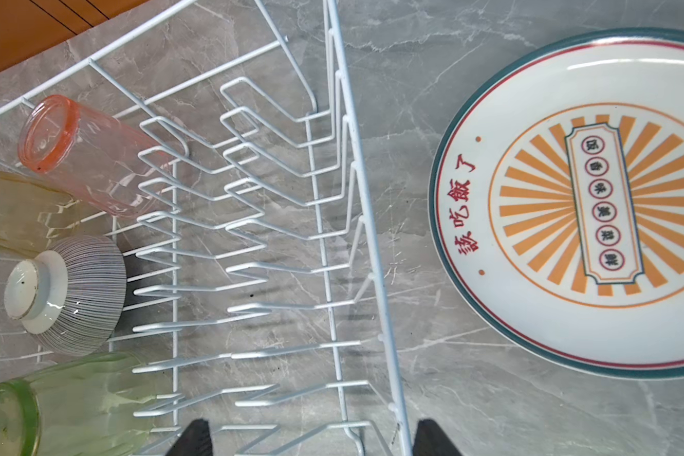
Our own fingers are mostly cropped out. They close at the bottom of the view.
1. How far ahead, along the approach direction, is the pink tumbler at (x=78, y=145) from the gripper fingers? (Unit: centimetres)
21.6 cm
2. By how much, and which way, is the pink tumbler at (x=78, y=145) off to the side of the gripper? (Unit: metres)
left 0.187 m
